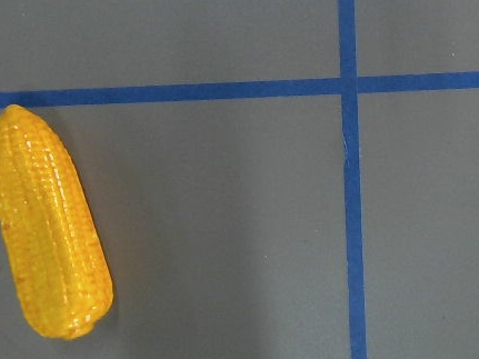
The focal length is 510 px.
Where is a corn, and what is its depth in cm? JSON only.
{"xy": [58, 265], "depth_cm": 28.0}
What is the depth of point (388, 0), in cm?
31.1
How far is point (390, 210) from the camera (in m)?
0.317
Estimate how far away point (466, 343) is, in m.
0.320
